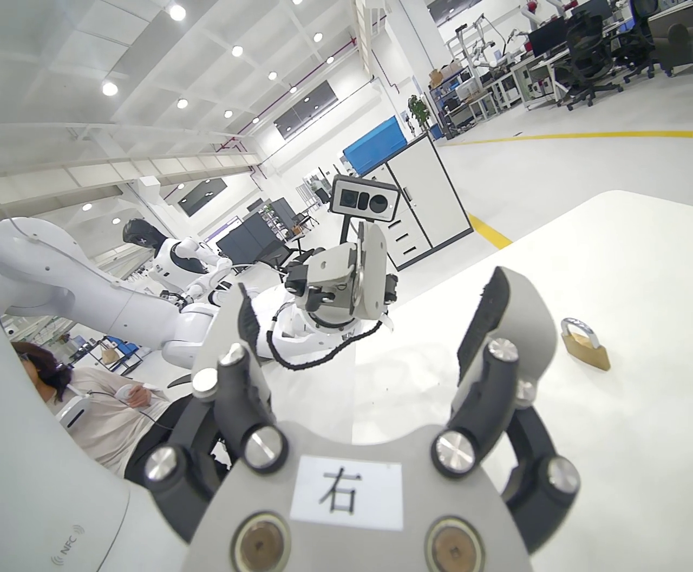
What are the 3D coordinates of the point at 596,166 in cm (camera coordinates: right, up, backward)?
(187.1, 83.0, -194.0)

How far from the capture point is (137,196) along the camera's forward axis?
4919 millimetres

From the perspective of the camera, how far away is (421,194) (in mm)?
2129

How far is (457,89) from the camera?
5277 mm

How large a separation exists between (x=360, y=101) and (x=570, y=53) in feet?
13.747

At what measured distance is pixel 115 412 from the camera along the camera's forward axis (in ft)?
3.310

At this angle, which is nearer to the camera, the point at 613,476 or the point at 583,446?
the point at 613,476

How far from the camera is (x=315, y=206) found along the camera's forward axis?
6.100 m

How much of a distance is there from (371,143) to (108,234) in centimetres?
643.5

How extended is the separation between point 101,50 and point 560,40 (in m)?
5.967

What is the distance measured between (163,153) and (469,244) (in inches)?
264.17

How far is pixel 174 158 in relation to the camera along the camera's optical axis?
5.646 metres

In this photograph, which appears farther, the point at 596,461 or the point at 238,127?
the point at 238,127

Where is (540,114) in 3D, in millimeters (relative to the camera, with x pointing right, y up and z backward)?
(2923, 2519, -3992)

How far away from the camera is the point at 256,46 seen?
4.476 m

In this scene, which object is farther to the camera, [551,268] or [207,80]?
[207,80]

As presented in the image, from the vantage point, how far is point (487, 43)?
4.962 meters

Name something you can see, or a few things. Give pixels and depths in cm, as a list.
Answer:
- lock (585, 347): 25.8 cm
